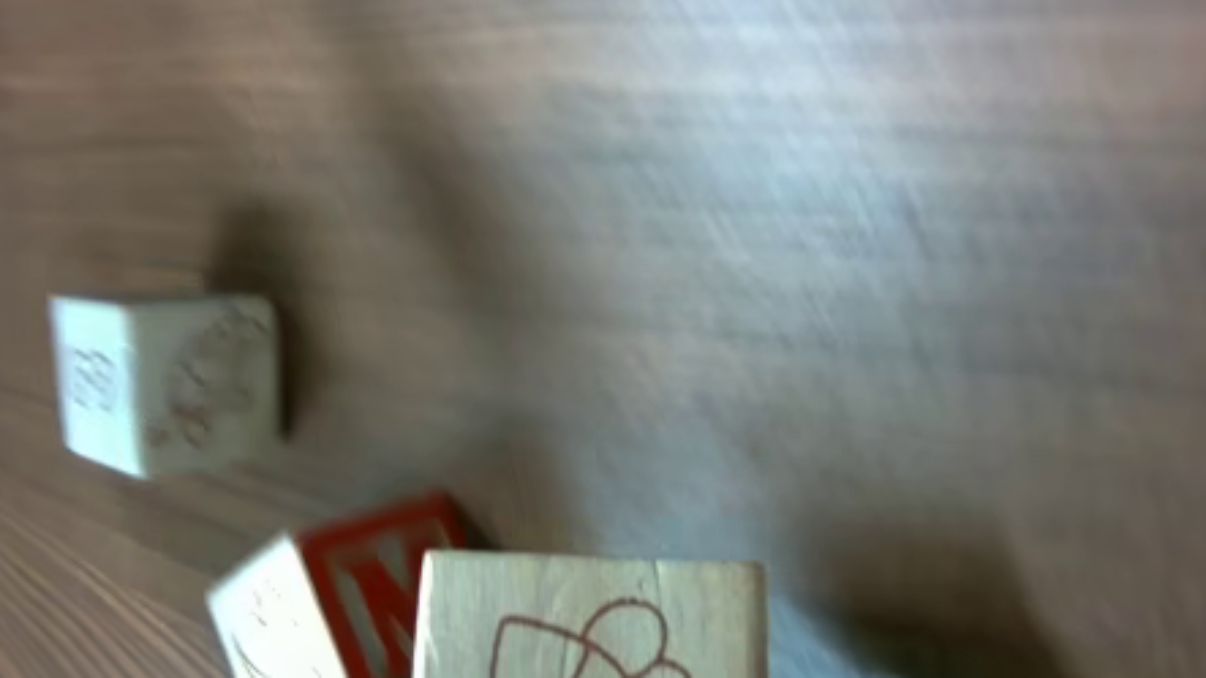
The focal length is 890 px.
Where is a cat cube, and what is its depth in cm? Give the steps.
Location: (170, 366)
Endpoints: (62, 388), (279, 385)
Span in pixels = sqrt((279 - 62)**2 + (388 - 385)**2) = 217 px
True span ~ 3.9 cm
Depth = focal length * true span / span in pixels = 890 * 3.9 / 217 = 16.0 cm
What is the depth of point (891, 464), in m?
0.100
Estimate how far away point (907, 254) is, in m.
0.096
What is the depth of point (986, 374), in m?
0.093
